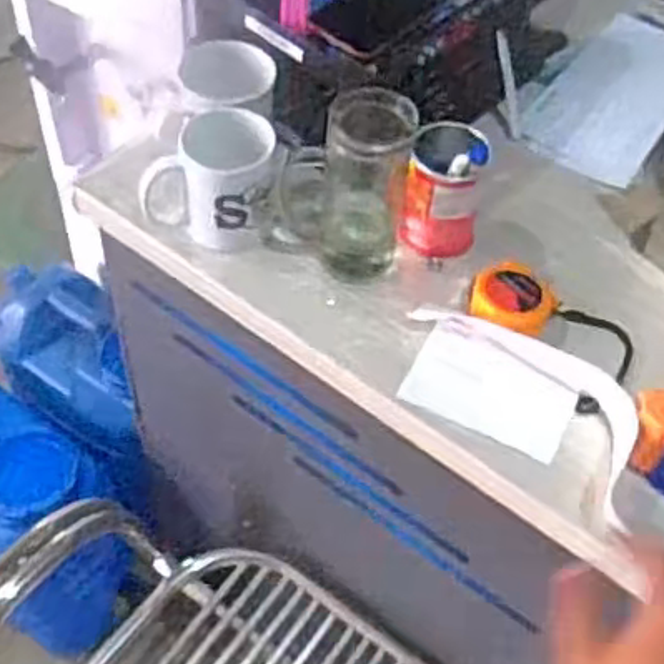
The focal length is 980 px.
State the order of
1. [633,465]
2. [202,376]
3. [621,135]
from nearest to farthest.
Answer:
[633,465] → [621,135] → [202,376]

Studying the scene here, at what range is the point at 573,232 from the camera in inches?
35.64

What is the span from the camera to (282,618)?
1.163 meters

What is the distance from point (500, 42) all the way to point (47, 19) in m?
0.590

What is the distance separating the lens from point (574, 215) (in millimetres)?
917

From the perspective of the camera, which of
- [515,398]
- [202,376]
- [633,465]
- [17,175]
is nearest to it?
[633,465]

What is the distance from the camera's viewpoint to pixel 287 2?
2.828 ft

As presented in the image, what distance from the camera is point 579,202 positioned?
3.036ft

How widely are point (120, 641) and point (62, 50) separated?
28.84 inches

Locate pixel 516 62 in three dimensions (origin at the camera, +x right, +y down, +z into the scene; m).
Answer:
(0.190, -0.277, 0.994)

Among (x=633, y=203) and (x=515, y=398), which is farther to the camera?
(x=633, y=203)

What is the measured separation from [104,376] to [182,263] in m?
0.534

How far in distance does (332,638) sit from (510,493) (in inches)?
18.64

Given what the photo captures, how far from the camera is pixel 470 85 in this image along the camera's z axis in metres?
1.004

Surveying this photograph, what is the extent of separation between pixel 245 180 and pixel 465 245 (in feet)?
0.689

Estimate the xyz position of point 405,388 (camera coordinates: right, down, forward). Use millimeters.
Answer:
(61, 46, 804)

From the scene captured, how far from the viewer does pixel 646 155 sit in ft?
3.185

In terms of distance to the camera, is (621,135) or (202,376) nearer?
(621,135)

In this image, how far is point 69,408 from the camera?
4.554 ft

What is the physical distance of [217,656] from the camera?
1151 mm

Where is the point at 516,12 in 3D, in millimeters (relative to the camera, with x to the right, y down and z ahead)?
(183, -316, 957)

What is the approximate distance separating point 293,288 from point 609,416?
11.59 inches
